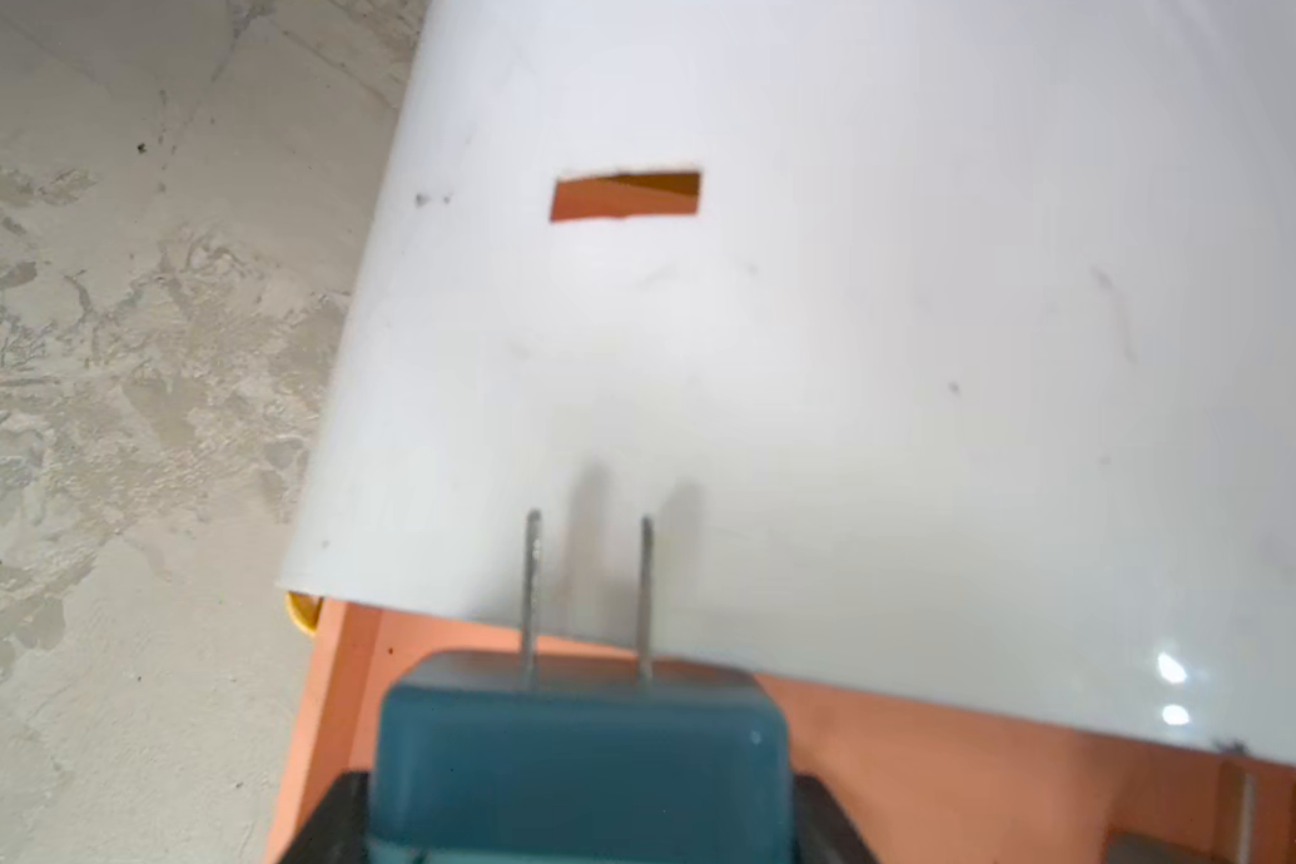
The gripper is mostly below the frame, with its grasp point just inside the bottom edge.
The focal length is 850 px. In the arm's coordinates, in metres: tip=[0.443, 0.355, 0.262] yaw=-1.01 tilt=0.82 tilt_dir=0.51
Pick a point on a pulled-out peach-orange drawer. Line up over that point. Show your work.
Pulled-out peach-orange drawer: at (988, 807)
Where the gripper would land: (583, 830)
Offset right in the image ≈ 0.080 m
Offset up in the image ≈ -0.006 m, ignoring height (the point only appears above the landing spot because of the viewpoint)
Image right, in the arm's axes = (cos(yaw), sin(yaw)) = (cos(-1.01), sin(-1.01)) = (0.532, -0.847)
Image up, in the arm's axes = (-sin(yaw), cos(yaw)) = (0.847, 0.532)
Move = offset right * image right + offset up * image up = 0.080 * (0.532, -0.847) + (-0.006) * (0.847, 0.532) = (0.037, -0.071) m
New position = tip + move = (0.443, 0.355) + (0.037, -0.071) = (0.480, 0.284) m
Distance to move = sqrt(0.037^2 + (-0.071)^2) = 0.080 m
Lined up to begin with (within 0.02 m)? 0.080 >= 0.02, so no
